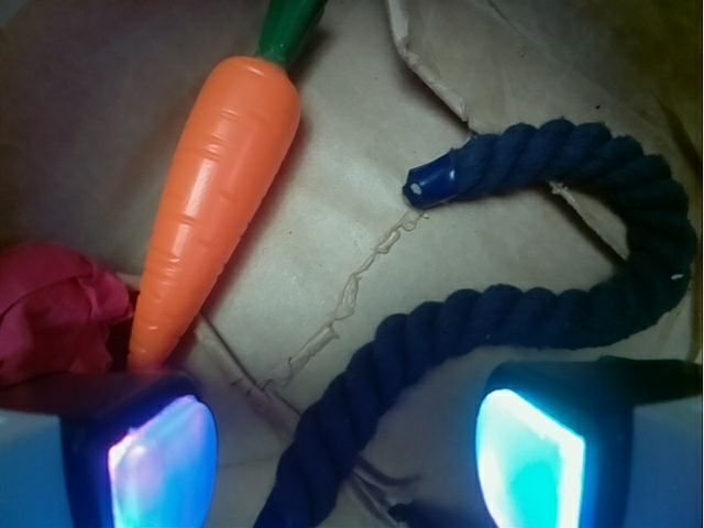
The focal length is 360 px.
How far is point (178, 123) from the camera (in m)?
0.12
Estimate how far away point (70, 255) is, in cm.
8.9
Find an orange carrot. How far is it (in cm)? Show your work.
Pixel: (243, 121)
Edge pixels: (128, 364), (271, 63)
Span in the image = sqrt((271 - 128)^2 + (364 - 63)^2) = 333 px
Physical span ≈ 9.3 cm
Depth = focal length * physical span / span in the image = 360 * 9.3 / 333 = 10.1 cm
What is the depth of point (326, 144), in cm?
12.2
